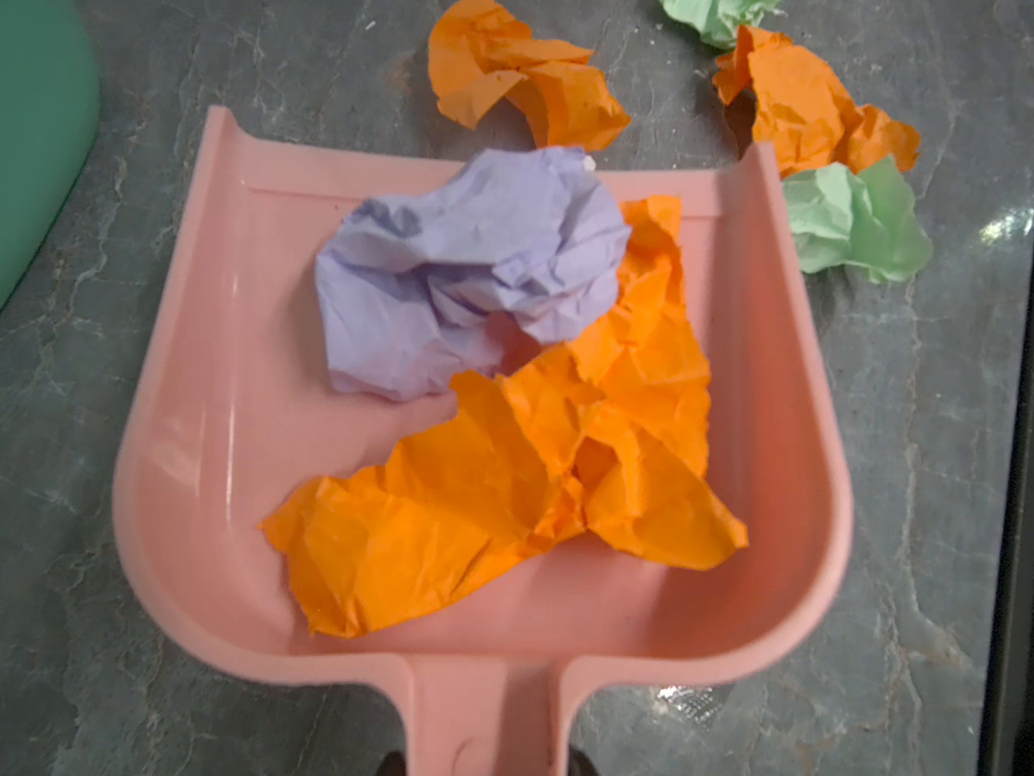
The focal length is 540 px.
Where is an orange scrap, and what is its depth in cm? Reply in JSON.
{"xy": [491, 62], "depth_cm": 20.6}
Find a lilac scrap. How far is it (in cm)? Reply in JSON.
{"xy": [513, 242], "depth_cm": 11.0}
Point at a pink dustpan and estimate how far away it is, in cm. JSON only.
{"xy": [486, 672], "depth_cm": 8.6}
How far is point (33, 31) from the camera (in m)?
0.16
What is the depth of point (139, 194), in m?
0.19
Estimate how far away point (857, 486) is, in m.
0.20
